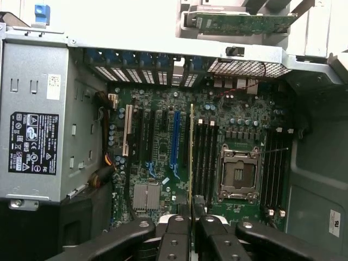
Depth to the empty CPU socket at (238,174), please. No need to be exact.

Close to 37cm.

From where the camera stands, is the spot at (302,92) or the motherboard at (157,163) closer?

Closer: the spot at (302,92)

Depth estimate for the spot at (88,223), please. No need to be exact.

Depth: 25cm.

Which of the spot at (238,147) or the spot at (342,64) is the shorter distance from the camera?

The spot at (342,64) is in front.

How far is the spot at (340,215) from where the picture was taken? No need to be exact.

Around 26cm.

